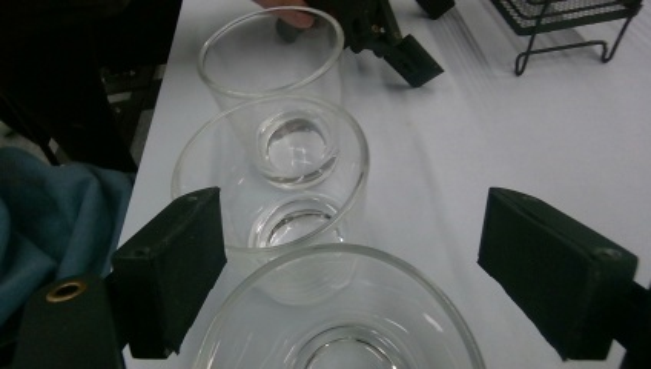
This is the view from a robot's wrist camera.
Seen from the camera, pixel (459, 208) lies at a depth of 0.195 metres.
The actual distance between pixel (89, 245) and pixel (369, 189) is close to 0.176 metres.
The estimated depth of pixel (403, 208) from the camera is 0.200 metres.
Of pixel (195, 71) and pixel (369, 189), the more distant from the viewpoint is pixel (195, 71).
